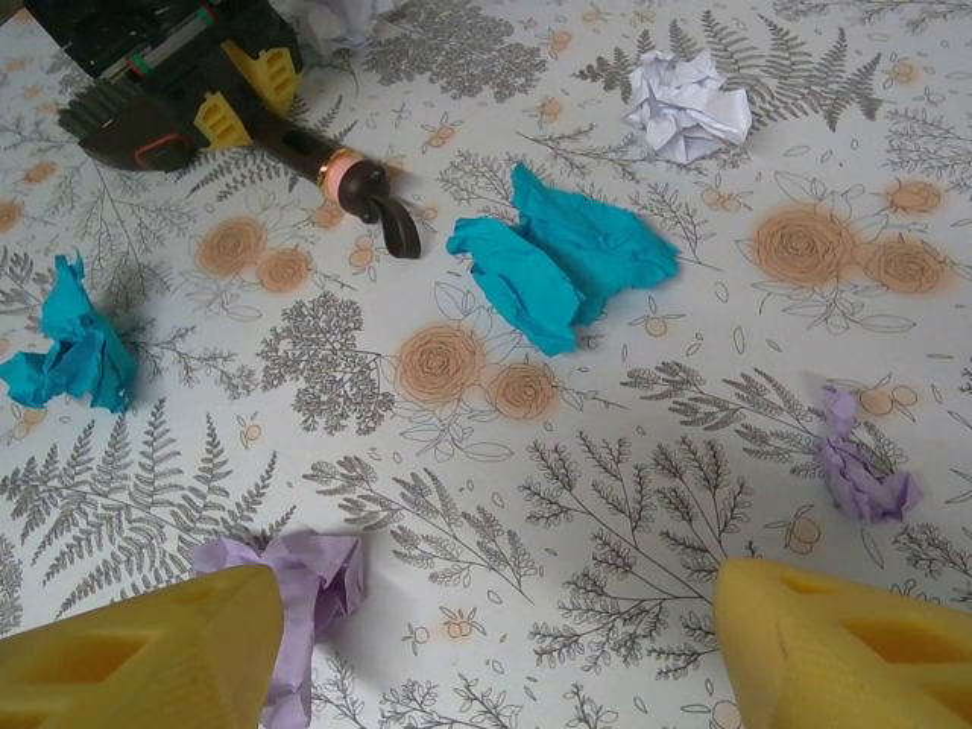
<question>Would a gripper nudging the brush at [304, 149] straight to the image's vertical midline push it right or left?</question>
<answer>right</answer>
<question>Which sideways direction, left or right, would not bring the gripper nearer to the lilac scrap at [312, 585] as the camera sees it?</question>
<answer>right</answer>
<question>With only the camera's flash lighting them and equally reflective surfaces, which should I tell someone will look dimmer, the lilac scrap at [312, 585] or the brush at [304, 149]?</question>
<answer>the brush</answer>
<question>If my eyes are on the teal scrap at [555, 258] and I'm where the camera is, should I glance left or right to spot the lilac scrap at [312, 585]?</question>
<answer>left</answer>
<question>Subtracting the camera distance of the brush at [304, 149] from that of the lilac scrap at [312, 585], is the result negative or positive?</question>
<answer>negative</answer>
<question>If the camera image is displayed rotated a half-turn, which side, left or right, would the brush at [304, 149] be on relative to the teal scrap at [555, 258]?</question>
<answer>right</answer>
